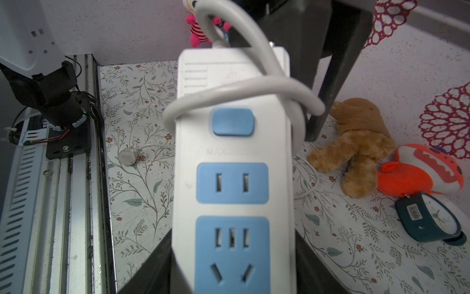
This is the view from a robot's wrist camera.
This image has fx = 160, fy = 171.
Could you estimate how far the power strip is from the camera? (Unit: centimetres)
7.4 centimeters
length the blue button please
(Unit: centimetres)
2.0 centimeters
